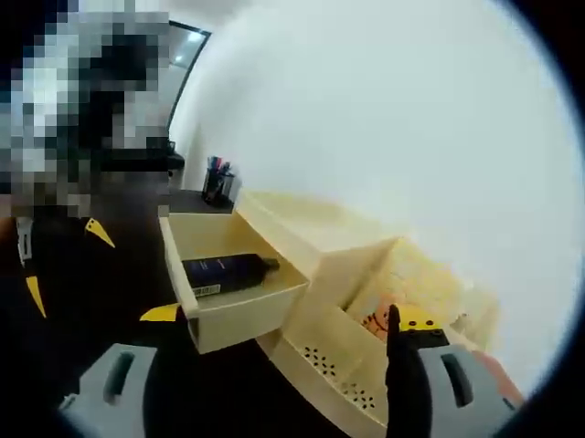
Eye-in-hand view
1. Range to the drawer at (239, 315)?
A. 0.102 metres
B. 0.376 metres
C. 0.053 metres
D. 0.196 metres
A
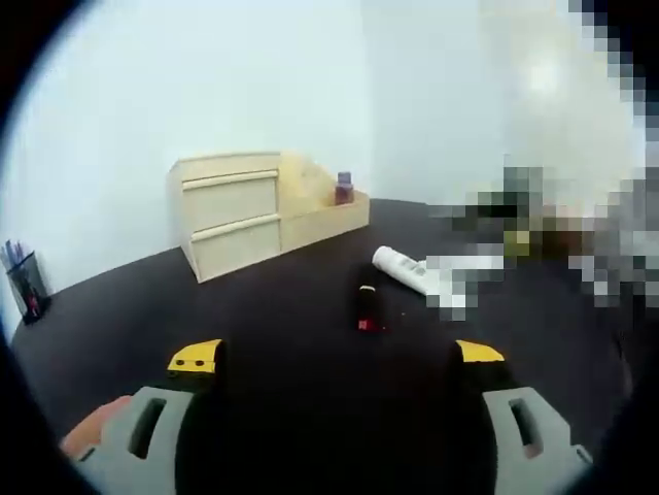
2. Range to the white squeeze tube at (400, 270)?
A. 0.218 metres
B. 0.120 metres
A
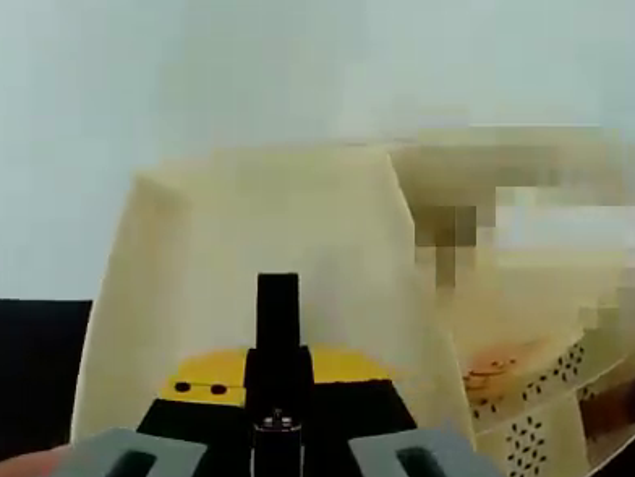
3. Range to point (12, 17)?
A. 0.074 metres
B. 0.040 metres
A
